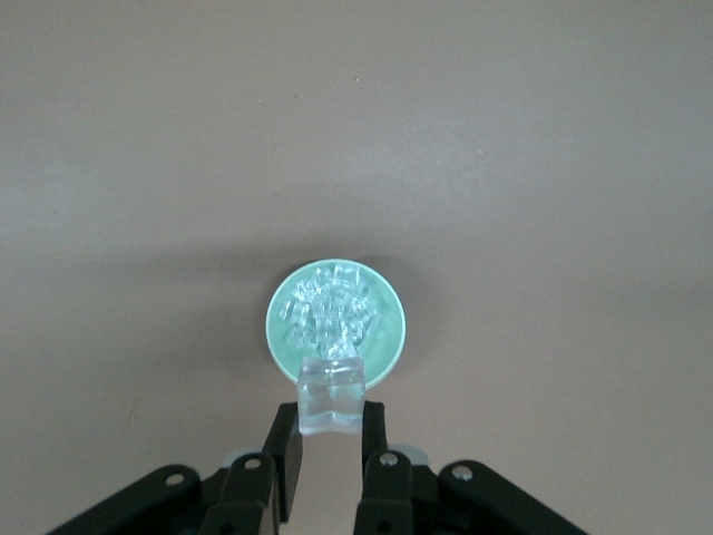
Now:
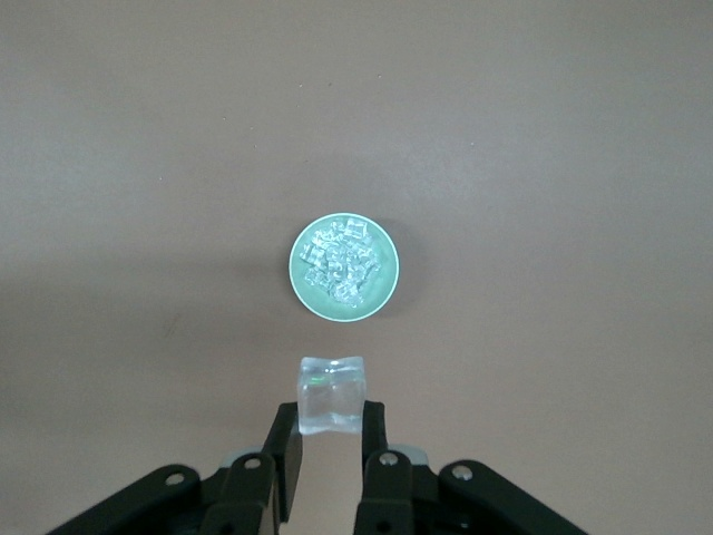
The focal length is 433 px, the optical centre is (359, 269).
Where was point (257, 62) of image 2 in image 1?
[201, 77]
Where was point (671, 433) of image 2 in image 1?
out of view
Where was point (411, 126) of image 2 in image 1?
[402, 138]
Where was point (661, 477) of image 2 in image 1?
out of view
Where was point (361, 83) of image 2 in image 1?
[334, 90]
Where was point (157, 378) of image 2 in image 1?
[121, 475]
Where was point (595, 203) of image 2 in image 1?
[638, 211]
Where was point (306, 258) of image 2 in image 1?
[288, 316]
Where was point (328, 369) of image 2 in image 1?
moved
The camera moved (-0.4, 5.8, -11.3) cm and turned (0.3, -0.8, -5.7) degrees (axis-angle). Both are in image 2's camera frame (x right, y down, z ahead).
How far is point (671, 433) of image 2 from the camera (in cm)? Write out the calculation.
Same point in image 1: out of view, so can't triangulate
Depth by eye: about 60.4 cm
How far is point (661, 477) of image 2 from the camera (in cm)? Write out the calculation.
Same point in image 1: out of view, so can't triangulate
Depth by eye: about 61.4 cm
